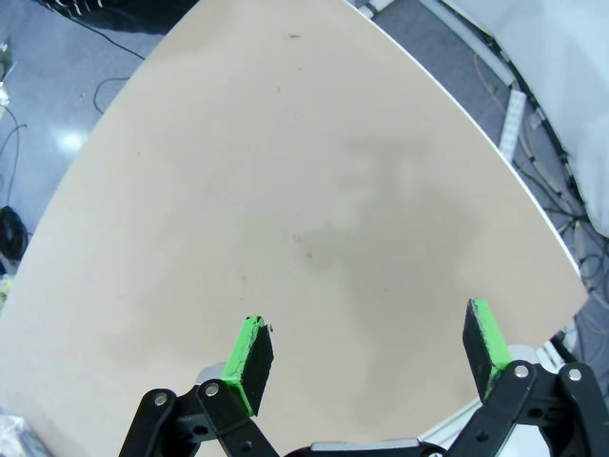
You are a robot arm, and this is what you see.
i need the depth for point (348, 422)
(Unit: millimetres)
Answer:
363
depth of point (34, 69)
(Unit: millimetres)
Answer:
1593
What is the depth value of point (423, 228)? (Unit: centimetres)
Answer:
33.7
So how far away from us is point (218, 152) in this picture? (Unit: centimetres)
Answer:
37.7
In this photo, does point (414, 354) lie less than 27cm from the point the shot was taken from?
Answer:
no
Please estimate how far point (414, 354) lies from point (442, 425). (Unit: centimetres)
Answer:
10.1
